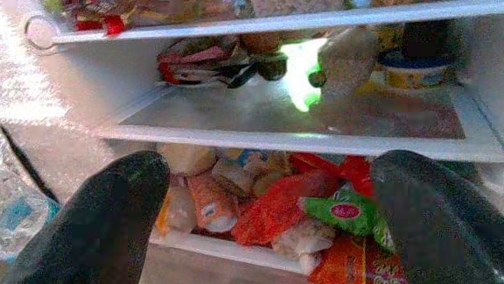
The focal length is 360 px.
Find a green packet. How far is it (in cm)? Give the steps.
Location: (347, 210)
Endpoints: (332, 225), (347, 188)
Span in the image = sqrt((347 - 332)^2 + (225 - 188)^2) = 40 px
Actual span: about 5.6 cm
Depth = focal length * actual span / span in the image = 360 * 5.6 / 40 = 50.4 cm
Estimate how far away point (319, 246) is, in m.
0.501
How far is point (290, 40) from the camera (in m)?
0.637
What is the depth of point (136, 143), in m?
0.605
